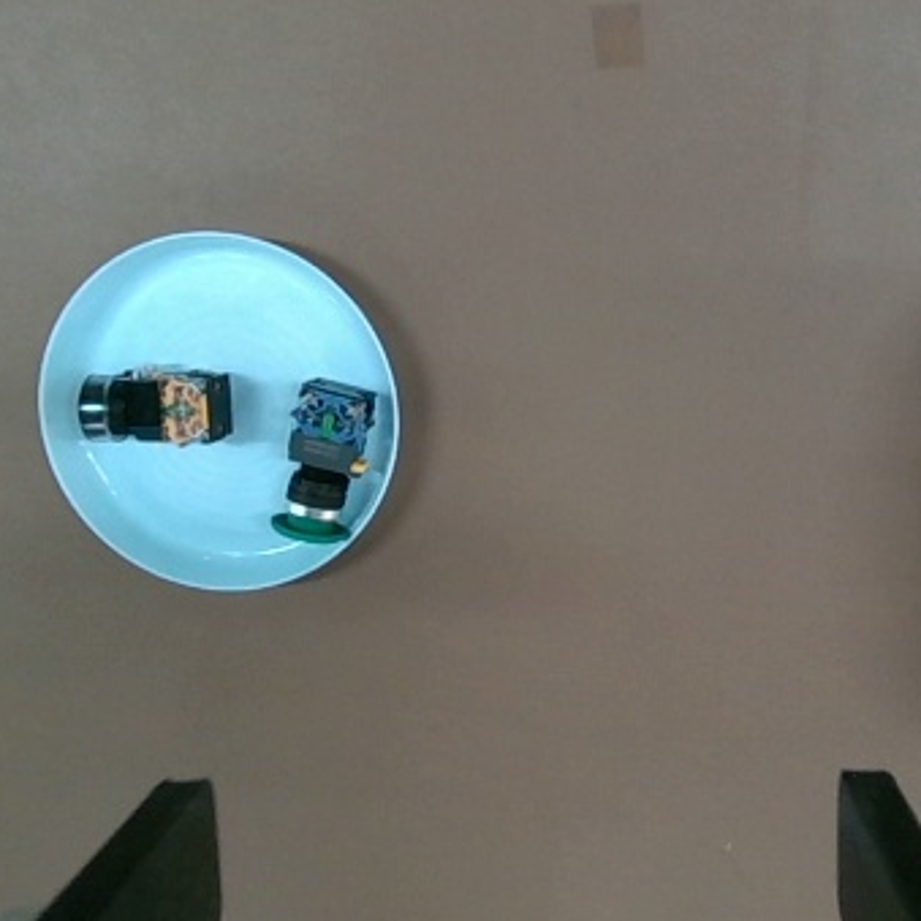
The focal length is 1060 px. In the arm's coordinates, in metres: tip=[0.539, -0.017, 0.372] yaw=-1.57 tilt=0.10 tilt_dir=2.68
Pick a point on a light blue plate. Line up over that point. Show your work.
Light blue plate: pixel (221, 302)
Spot straight below the gripper: (615, 387)
Offset right in the picture ≈ -0.199 m
Offset up in the picture ≈ 0.046 m
Picture right, in the arm's axes = (cos(yaw), sin(yaw)) = (cos(-1.57), sin(-1.57)) = (0.001, -1.000)
Picture up, in the arm's axes = (-sin(yaw), cos(yaw)) = (1.000, 0.001)
Move = offset right × picture right + offset up × picture up = -0.199 × (0.001, -1.000) + 0.046 × (1.000, 0.001) = (0.046, 0.199) m
Target = tip + move = (0.539, -0.017) + (0.046, 0.199) = (0.585, 0.182) m
Distance to move = √(0.046² + 0.199²) = 0.204 m
Lined up before the move (within 0.02 m)? 0.204 ≥ 0.02, so no
